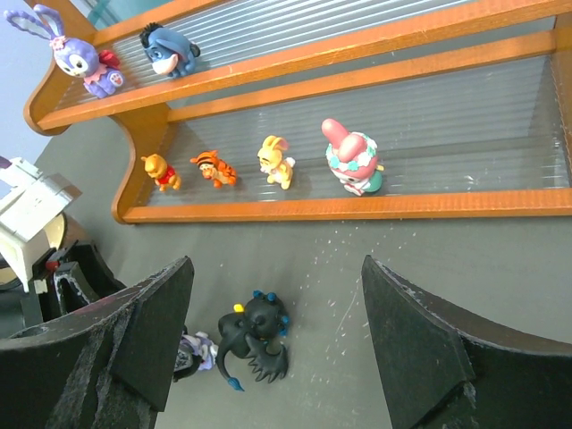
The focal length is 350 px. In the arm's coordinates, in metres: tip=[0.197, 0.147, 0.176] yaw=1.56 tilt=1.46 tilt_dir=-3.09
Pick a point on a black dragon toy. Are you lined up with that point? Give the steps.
Black dragon toy: at (247, 330)
Where the gripper would land if lowered vertically: (367, 347)
Error right in the picture ≈ -0.093 m
Error up in the picture ≈ 0.016 m
Picture right, in the arm's axes = (cos(yaw), sin(yaw)) = (cos(1.56), sin(1.56)) = (0.011, 1.000)
Picture up, in the arm's axes = (-sin(yaw), cos(yaw)) = (-1.000, 0.011)
Move = error right × picture right + error up × picture up = -0.093 × (0.011, 1.000) + 0.016 × (-1.000, 0.011) = (-0.017, -0.093) m
Target = tip + move = (0.197, 0.147) + (-0.017, -0.093) = (0.180, 0.054) m
Distance to move = √((-0.017)² + (-0.093)²) = 0.095 m
Lined up (within 0.02 m)? 0.095 ≥ 0.02, so no
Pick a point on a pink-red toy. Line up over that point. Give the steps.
Pink-red toy: at (350, 152)
Where the gripper would land if lowered vertically: (367, 347)
Error right in the picture ≈ 0.022 m (measured parallel to the ground, though from here the point appears left of the landing spot)
Error up in the picture ≈ 0.131 m
Picture right, in the arm's axes = (cos(yaw), sin(yaw)) = (cos(1.56), sin(1.56)) = (0.011, 1.000)
Picture up, in the arm's axes = (-sin(yaw), cos(yaw)) = (-1.000, 0.011)
Move = error right × picture right + error up × picture up = 0.022 × (0.011, 1.000) + 0.131 × (-1.000, 0.011) = (-0.131, 0.023) m
Target = tip + move = (0.197, 0.147) + (-0.131, 0.023) = (0.066, 0.170) m
Distance to move = √((-0.131)² + 0.023²) = 0.133 m
Lined up before the move (within 0.02 m)? 0.133 ≥ 0.02, so no
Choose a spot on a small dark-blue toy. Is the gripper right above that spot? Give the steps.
Small dark-blue toy: at (172, 54)
Where the gripper would land if lowered vertically: (367, 347)
Error right in the picture ≈ -0.087 m
Error up in the picture ≈ 0.190 m
Picture right, in the arm's axes = (cos(yaw), sin(yaw)) = (cos(1.56), sin(1.56)) = (0.011, 1.000)
Picture up, in the arm's axes = (-sin(yaw), cos(yaw)) = (-1.000, 0.011)
Move = error right × picture right + error up × picture up = -0.087 × (0.011, 1.000) + 0.190 × (-1.000, 0.011) = (-0.191, -0.085) m
Target = tip + move = (0.197, 0.147) + (-0.191, -0.085) = (0.006, 0.062) m
Distance to move = √((-0.191)² + (-0.085)²) = 0.209 m
Lined up (within 0.02 m)? 0.209 ≥ 0.02, so no
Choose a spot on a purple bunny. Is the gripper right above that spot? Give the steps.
Purple bunny: at (76, 55)
Where the gripper would land if lowered vertically: (367, 347)
Error right in the picture ≈ -0.175 m
Error up in the picture ≈ 0.211 m
Picture right, in the arm's axes = (cos(yaw), sin(yaw)) = (cos(1.56), sin(1.56)) = (0.011, 1.000)
Picture up, in the arm's axes = (-sin(yaw), cos(yaw)) = (-1.000, 0.011)
Move = error right × picture right + error up × picture up = -0.175 × (0.011, 1.000) + 0.211 × (-1.000, 0.011) = (-0.213, -0.173) m
Target = tip + move = (0.197, 0.147) + (-0.213, -0.173) = (-0.016, -0.026) m
Distance to move = √((-0.213)² + (-0.173)²) = 0.274 m
Lined up (within 0.02 m)? 0.274 ≥ 0.02, so no
